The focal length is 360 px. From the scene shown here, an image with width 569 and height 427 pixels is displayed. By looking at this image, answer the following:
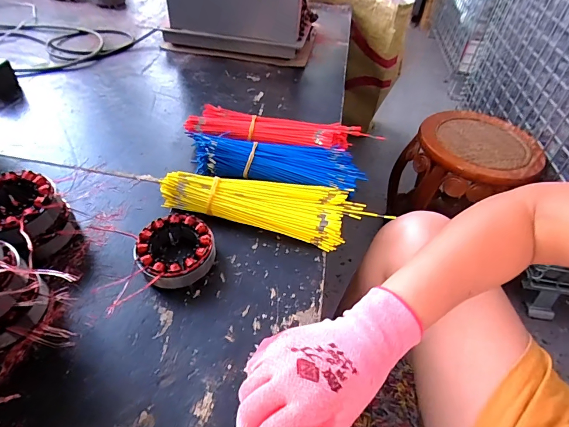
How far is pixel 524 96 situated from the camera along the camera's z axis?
42.92 inches

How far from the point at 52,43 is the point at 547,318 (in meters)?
1.48

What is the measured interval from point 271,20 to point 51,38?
524 millimetres

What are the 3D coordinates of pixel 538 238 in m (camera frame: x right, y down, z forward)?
(0.229, 0.022, 0.326)

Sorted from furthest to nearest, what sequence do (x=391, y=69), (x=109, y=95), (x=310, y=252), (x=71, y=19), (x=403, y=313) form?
1. (x=391, y=69)
2. (x=71, y=19)
3. (x=109, y=95)
4. (x=310, y=252)
5. (x=403, y=313)

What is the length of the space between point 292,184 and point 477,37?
1653mm

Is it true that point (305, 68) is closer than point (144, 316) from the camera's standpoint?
No

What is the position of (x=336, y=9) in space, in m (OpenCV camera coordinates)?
(0.160, -0.629, 1.088)

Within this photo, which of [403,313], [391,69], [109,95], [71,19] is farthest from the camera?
[391,69]

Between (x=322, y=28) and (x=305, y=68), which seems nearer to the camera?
(x=305, y=68)

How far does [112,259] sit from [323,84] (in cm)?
55.1

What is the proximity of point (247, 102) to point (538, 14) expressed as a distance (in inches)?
38.43

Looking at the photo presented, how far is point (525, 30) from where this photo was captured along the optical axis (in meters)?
1.11

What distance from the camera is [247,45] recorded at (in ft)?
2.65

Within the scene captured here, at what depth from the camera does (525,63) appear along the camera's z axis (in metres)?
1.10

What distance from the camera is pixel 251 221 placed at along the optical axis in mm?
464

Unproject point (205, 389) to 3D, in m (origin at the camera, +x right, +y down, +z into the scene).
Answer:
(-0.075, 0.166, 0.340)

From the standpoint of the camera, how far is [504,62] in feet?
4.04

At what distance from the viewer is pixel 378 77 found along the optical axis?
1.31 m

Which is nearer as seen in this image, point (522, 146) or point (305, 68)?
point (305, 68)

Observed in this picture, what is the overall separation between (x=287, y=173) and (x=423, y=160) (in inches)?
23.41

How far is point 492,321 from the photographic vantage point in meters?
0.43

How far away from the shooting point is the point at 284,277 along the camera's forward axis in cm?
42.8
